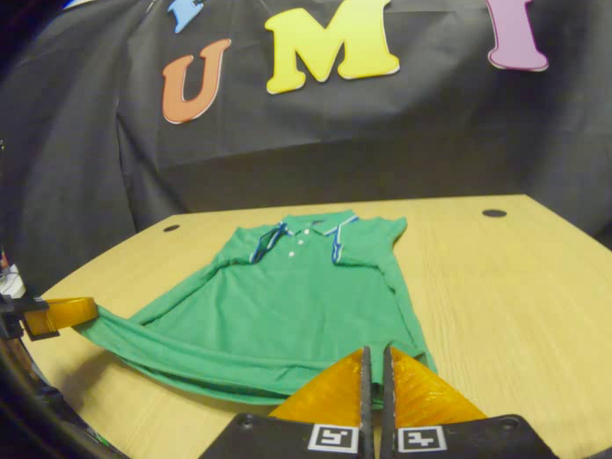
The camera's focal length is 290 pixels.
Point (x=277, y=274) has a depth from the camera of 42.0 centimetres.
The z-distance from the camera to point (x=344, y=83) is 60.0 centimetres.
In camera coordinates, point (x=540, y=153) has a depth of 46.7 centimetres.
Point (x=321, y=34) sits 57.9 centimetres from the camera.
